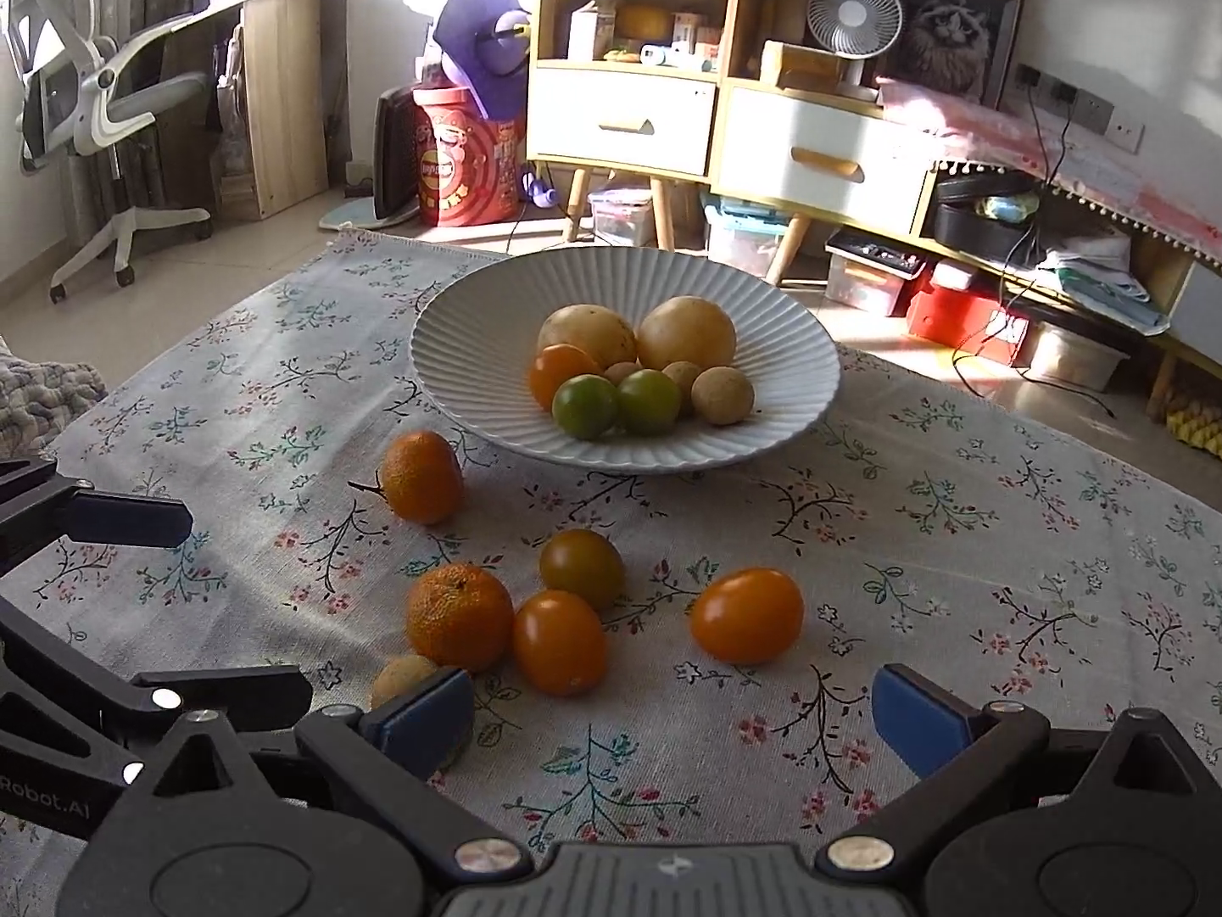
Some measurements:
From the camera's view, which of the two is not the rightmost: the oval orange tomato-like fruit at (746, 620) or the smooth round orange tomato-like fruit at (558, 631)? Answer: the smooth round orange tomato-like fruit
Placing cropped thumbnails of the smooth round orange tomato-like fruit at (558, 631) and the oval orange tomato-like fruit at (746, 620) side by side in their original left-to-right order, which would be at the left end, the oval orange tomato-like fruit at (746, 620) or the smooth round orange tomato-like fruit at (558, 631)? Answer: the smooth round orange tomato-like fruit
